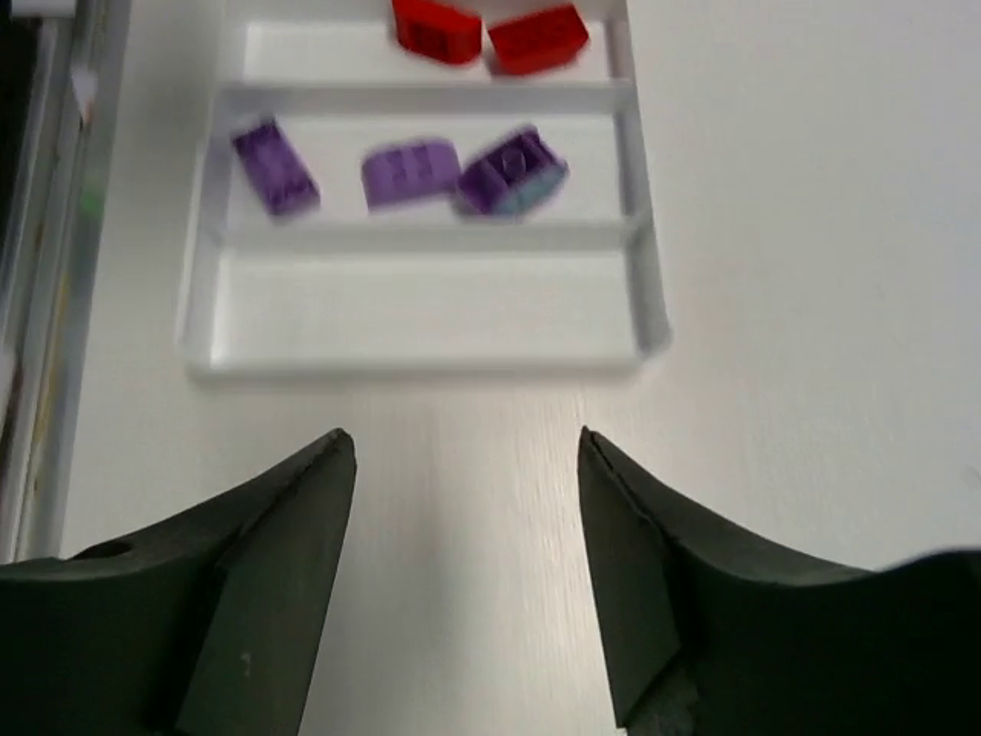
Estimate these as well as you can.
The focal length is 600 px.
Relative to the purple lego seen at (281, 180), does the gripper go toward or away from it when sliding slightly right in the camera's view?
a. toward b. away from
b
From the camera's view, which side of the purple lego seen at (281, 180), right or left, is farther from the gripper?
a. left b. right
a
